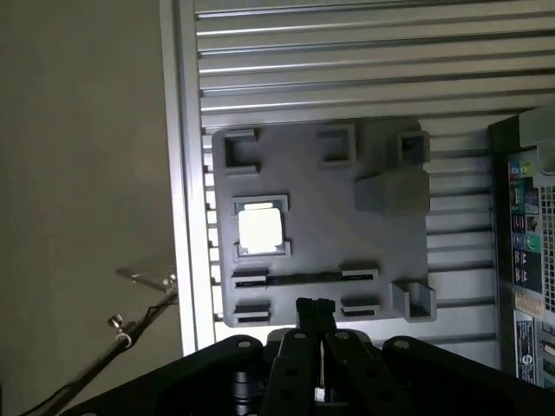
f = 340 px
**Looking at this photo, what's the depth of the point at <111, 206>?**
119.5 centimeters

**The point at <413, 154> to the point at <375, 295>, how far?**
14.7 centimeters

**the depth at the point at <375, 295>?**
35.2 centimeters

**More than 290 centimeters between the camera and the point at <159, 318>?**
no

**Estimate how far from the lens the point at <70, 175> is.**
119.7 centimeters

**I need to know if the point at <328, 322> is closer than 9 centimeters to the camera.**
no

